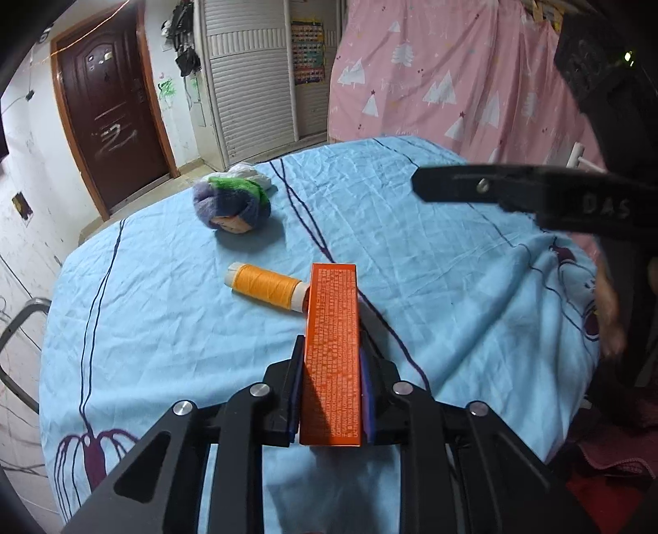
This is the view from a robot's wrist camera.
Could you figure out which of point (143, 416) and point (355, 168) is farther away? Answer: point (355, 168)
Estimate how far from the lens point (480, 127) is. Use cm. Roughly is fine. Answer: 96 centimeters
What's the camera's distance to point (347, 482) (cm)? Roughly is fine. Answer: 9 centimeters
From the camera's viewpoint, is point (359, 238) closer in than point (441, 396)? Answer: no
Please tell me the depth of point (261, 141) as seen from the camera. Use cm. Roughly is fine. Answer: 187 centimeters
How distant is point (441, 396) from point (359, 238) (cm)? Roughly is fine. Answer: 13 centimeters
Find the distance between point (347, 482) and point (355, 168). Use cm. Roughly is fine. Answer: 29 centimeters
